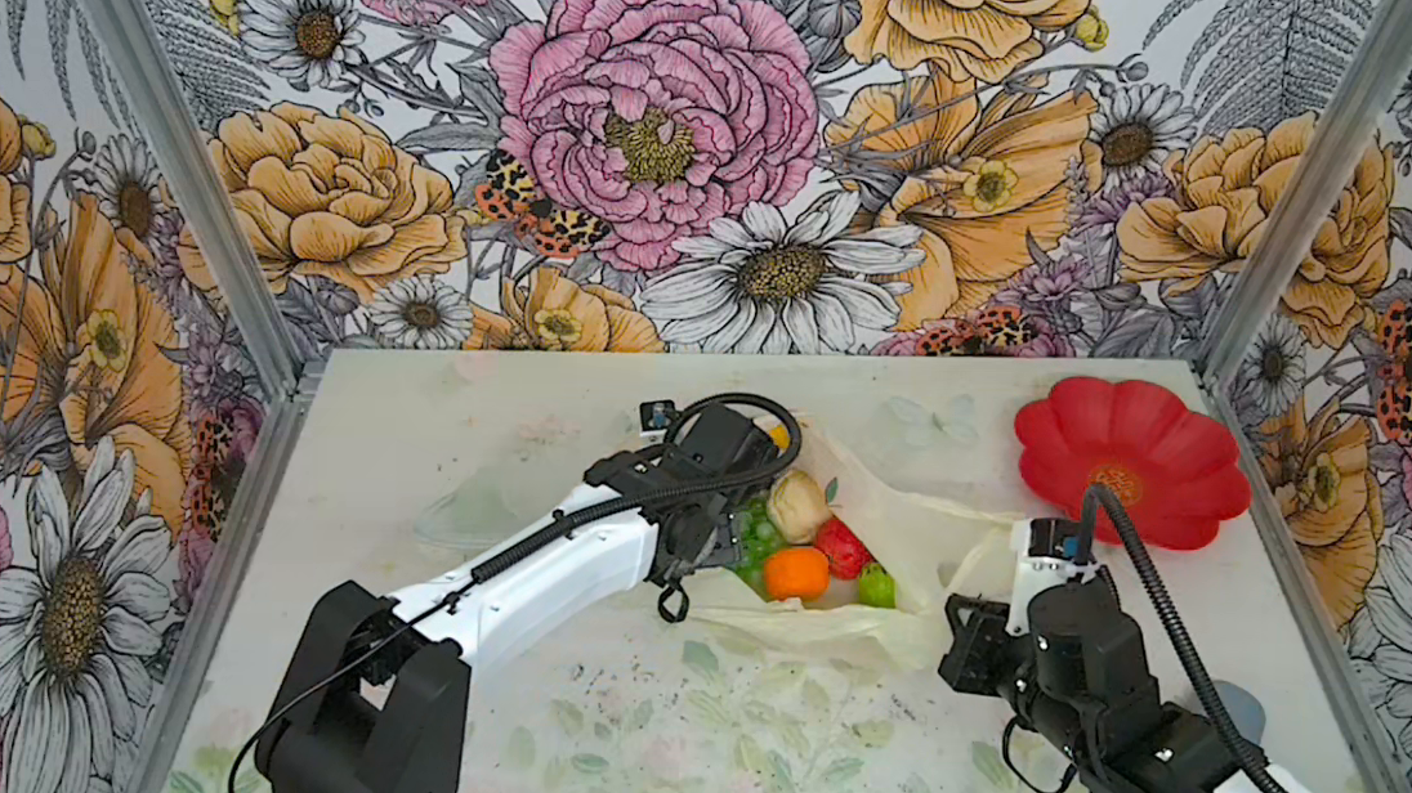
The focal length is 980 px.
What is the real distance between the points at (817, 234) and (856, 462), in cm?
33.0
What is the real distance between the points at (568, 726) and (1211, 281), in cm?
92.0
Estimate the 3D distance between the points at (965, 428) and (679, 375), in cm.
36.1
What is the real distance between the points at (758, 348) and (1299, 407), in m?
0.637
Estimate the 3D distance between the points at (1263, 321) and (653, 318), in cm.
74.2
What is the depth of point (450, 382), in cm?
123.3
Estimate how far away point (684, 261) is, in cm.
115.9
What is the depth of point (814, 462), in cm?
96.1
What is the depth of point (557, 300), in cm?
121.0
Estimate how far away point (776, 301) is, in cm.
121.2
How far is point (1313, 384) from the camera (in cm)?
109.8
